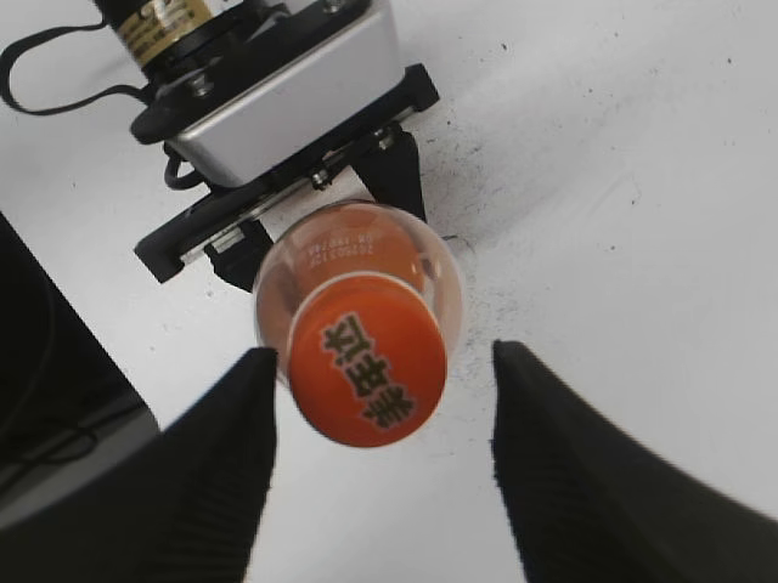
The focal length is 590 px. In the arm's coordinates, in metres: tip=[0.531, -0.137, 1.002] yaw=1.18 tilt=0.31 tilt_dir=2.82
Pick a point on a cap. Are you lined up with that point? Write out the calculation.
Cap: pixel (366, 368)
Spot straight below the gripper: (386, 394)
Offset right in the image ≈ -0.004 m
Offset up in the image ≈ 0.009 m
Image right, in the arm's axes = (cos(yaw), sin(yaw)) = (cos(1.18), sin(1.18)) = (0.381, 0.925)
Image up, in the arm's axes = (-sin(yaw), cos(yaw)) = (-0.925, 0.381)
Move = offset right · image right + offset up · image up = -0.004 · (0.381, 0.925) + 0.009 · (-0.925, 0.381) = (-0.010, 0.000) m
Target = tip + move = (0.531, -0.137) + (-0.010, 0.000) = (0.521, -0.137) m
Length of the move = √((-0.010)² + 0.000²) = 0.010 m
Lined up (within 0.02 m)? 0.010 < 0.02, so yes
